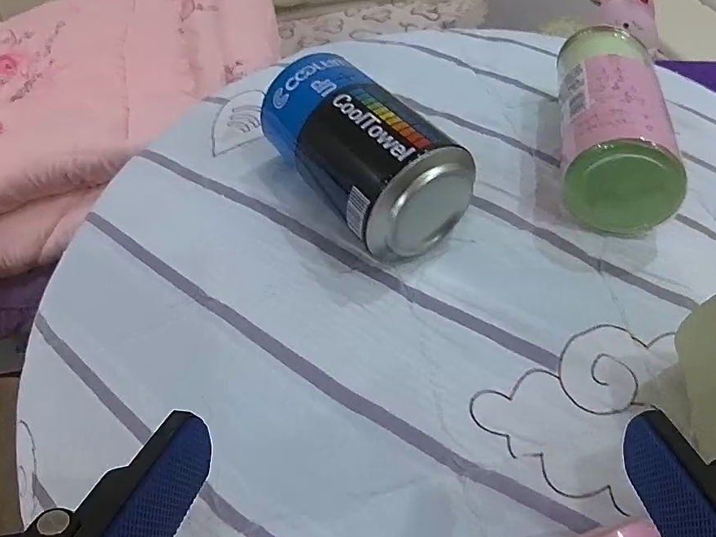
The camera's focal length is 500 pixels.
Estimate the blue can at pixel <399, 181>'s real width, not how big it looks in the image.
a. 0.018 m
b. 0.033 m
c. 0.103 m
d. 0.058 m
d. 0.058 m
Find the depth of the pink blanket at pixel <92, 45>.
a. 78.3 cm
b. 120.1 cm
a. 78.3 cm
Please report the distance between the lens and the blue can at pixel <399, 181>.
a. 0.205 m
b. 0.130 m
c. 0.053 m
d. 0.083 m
a. 0.205 m
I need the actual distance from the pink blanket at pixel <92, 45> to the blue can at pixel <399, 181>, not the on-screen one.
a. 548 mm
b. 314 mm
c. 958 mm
c. 958 mm
